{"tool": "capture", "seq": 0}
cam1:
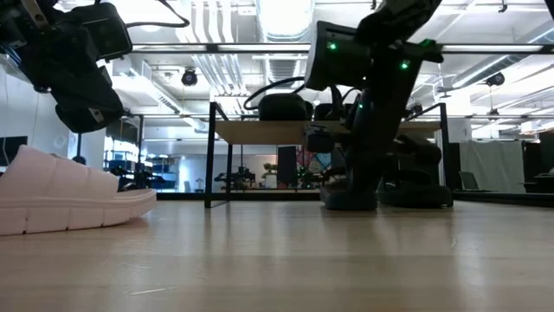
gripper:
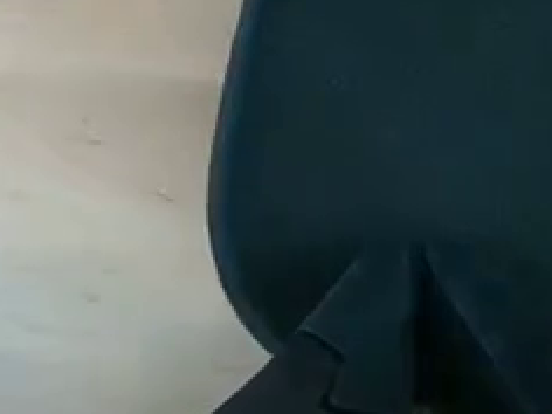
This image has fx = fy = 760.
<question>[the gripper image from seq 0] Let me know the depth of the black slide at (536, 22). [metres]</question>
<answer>approximately 0.116 m</answer>
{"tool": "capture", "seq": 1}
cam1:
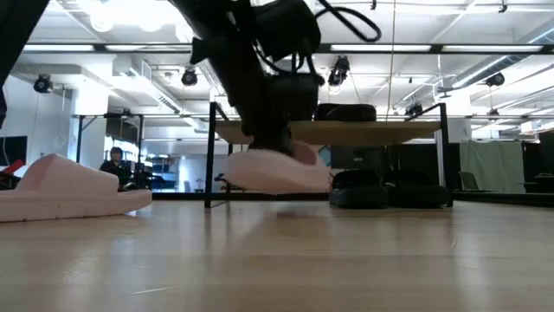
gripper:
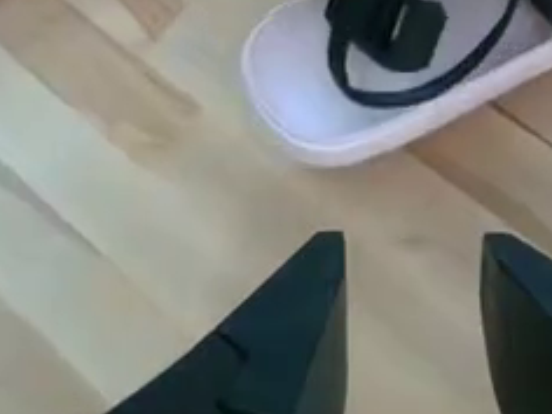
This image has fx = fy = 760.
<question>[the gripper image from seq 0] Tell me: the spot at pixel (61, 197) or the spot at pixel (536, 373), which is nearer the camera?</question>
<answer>the spot at pixel (536, 373)</answer>
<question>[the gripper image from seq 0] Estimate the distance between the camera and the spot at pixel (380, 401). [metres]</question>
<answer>approximately 0.063 m</answer>
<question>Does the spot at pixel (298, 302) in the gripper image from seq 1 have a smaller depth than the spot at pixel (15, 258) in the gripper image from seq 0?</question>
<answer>yes</answer>
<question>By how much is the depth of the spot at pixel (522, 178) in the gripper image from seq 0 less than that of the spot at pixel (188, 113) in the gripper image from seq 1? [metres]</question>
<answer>0.284 m</answer>
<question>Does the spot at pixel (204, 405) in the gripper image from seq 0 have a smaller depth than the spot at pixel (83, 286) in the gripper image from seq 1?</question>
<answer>yes</answer>
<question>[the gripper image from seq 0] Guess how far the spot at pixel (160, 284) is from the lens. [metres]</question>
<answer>approximately 0.137 m</answer>
